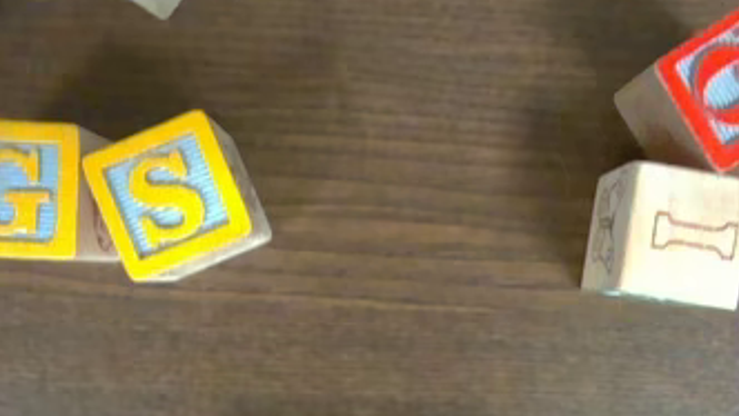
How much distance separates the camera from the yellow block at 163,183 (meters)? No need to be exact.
0.16 m
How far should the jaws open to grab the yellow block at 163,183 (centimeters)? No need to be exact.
3 cm
